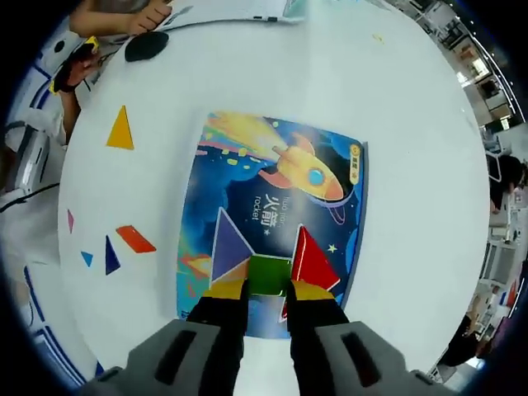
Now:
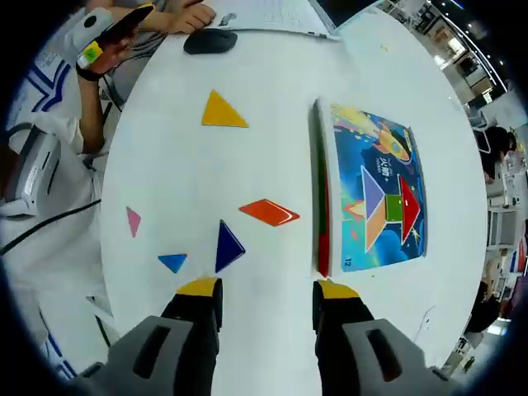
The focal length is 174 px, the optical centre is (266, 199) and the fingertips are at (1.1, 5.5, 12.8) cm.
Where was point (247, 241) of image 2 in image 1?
[121, 258]
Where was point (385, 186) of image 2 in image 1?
[262, 241]
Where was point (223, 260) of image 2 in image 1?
[108, 267]
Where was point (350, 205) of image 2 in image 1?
[189, 257]
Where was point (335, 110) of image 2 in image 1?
[213, 123]
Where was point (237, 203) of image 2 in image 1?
[115, 224]
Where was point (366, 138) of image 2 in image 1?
[250, 162]
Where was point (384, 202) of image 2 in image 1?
[246, 265]
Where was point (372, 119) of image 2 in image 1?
[280, 129]
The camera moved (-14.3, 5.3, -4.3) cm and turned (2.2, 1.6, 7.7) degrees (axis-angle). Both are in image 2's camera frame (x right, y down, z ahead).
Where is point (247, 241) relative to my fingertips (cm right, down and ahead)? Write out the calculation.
In image 1: (121, 258)
Lens distortion: too large to triangulate
Depth ≈ 17.6 cm
Right of the camera = (x − centre x) × depth / focal length = (247 − 266) × 17.6 / 174 = -1.9 cm
Down from the camera = (y − centre y) × depth / focal length = (241 − 199) × 17.6 / 174 = 4.2 cm
From the fingertips = (right, down, depth) − fingertips = (-1.9, 4.2, 17.6) − (1.1, 5.5, 12.8) = (-3.0, -1.3, 4.8) cm
Would the fingertips close on that exact spot? no
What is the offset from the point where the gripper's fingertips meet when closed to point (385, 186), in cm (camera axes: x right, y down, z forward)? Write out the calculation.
In image 1: (262, 241)
Lens distortion: too large to triangulate
Depth ≈ 17.1 cm
Right of the camera ≈ 14.1 cm
Down from the camera ≈ -1.6 cm
From the fingertips = (right, down, depth) − fingertips = (14.1, -1.6, 17.1) − (1.1, 5.5, 12.8) = (13.0, -7.1, 4.3) cm
Would the fingertips close on that exact spot? no
